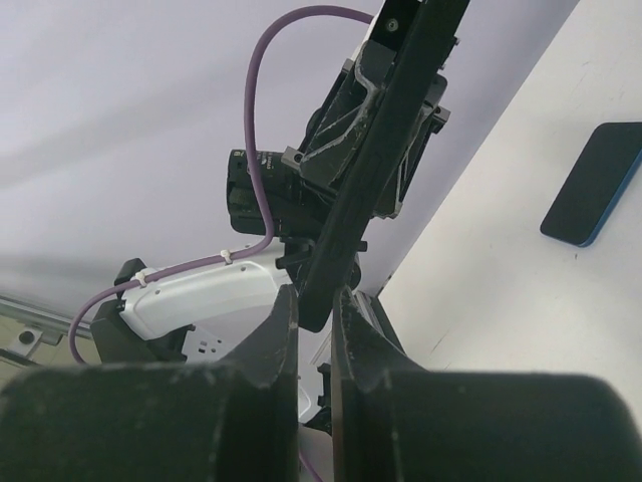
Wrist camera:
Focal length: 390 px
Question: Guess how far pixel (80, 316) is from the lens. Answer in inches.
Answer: It's about 16.3 in away.

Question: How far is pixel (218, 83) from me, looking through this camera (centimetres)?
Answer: Roughly 63.6 cm.

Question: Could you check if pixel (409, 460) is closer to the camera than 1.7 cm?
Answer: No.

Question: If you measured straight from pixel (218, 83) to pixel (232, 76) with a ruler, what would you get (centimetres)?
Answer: approx 2.6 cm

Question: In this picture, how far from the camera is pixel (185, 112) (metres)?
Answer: Somewhere near 0.648 m.

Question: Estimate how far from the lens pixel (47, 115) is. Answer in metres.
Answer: I'd say 0.618 m.

